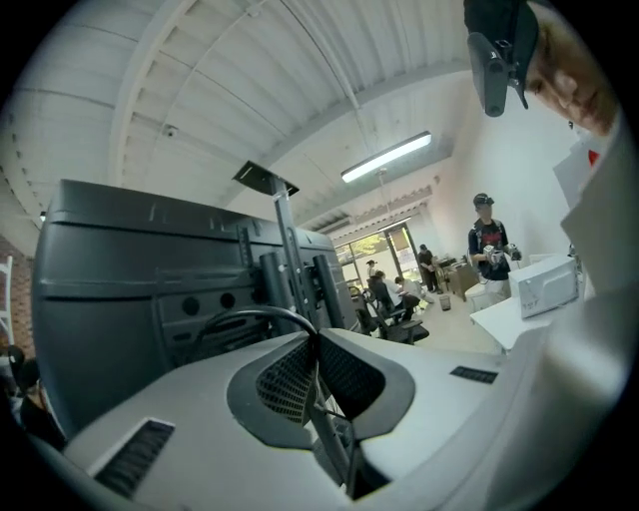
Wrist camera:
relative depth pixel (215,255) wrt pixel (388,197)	-3.47m
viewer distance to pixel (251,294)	0.30m
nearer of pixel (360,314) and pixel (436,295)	pixel (360,314)
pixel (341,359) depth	0.07m
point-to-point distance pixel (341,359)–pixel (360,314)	2.53m
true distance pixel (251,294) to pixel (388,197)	4.41m
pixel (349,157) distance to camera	2.02m
